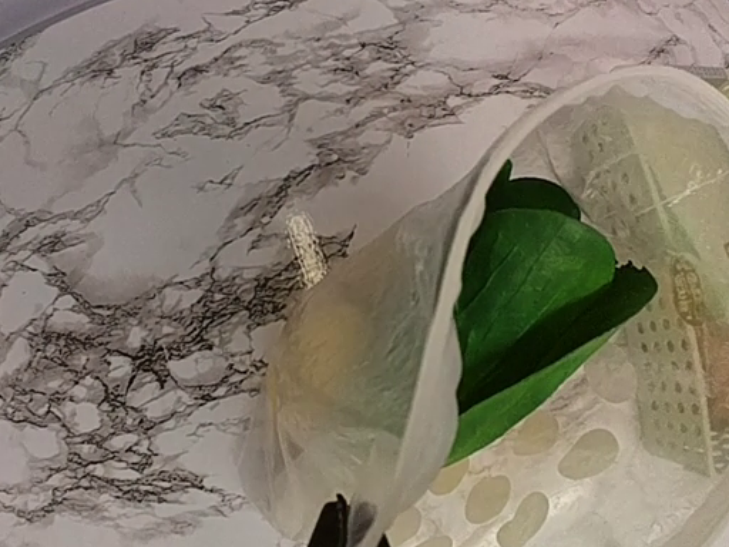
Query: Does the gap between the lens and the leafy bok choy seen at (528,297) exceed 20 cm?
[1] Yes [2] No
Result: 2
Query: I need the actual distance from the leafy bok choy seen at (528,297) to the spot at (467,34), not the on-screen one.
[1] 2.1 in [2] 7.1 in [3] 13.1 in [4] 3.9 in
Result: 3
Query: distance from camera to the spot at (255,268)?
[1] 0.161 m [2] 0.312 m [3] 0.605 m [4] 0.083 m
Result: 2
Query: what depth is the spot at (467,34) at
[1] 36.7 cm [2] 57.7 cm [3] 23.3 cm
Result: 1
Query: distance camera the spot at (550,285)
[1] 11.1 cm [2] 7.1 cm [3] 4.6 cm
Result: 1
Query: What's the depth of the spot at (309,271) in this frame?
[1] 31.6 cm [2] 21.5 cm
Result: 1
